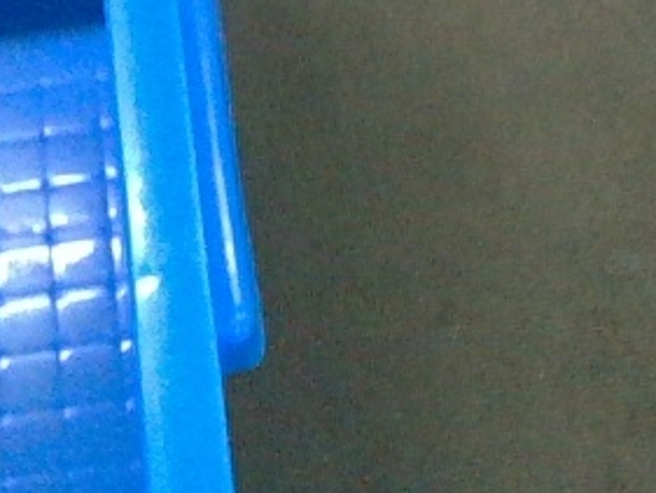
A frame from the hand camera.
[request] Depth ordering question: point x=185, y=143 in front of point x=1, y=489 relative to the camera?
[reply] yes
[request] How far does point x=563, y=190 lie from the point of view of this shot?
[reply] ~14.7 inches
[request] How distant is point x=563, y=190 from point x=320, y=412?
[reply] ~5.1 inches
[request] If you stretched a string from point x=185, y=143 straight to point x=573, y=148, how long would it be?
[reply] ~9.2 inches
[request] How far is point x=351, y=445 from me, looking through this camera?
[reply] ~13.3 inches
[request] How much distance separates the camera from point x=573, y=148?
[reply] ~15.0 inches
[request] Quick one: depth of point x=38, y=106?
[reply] ~14.0 inches
